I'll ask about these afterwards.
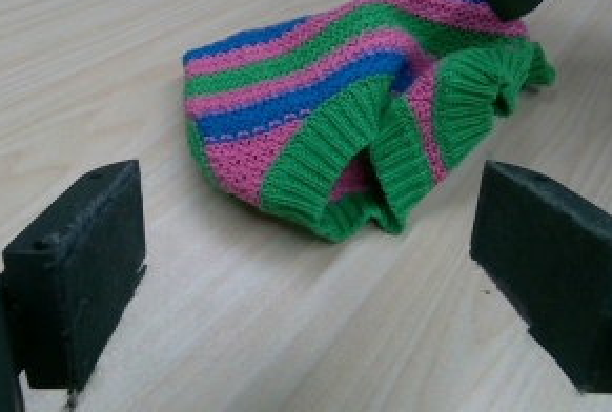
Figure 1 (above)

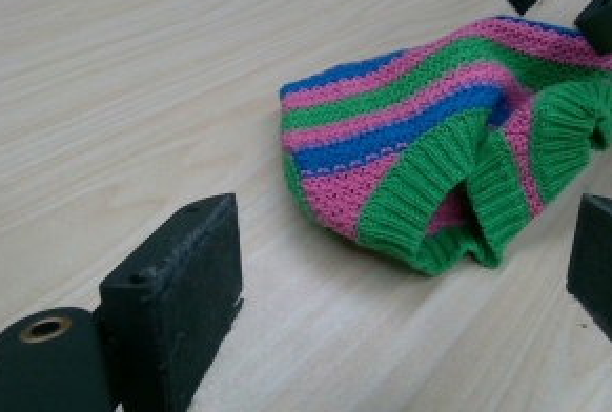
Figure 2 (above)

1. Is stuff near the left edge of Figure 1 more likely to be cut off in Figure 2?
No.
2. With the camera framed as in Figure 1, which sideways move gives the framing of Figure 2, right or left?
Left.
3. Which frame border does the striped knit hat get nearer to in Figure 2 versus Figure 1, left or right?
Right.
